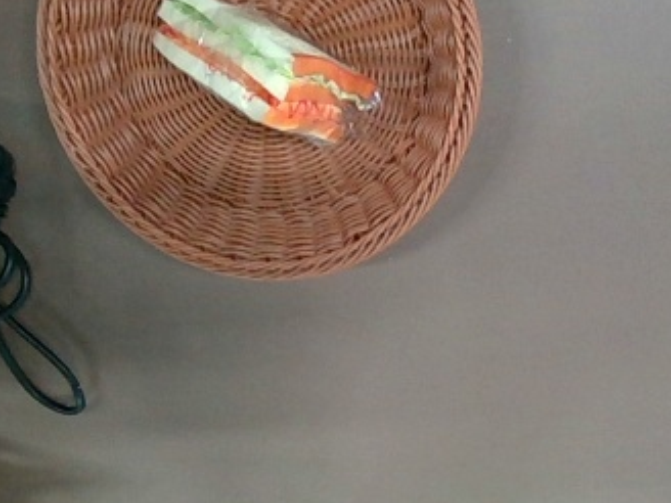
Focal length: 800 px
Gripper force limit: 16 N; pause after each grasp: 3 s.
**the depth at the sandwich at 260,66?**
46.6 centimeters from the camera.

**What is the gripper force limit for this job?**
The gripper force limit is 16 N.

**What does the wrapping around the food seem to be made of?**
Clear plastic film.

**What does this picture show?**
A wrapped sandwich lies in a round brown wicker basket on a plain grey surface, with a dark looped cord at the left edge.

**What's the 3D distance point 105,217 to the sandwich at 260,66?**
approx 23.4 centimeters

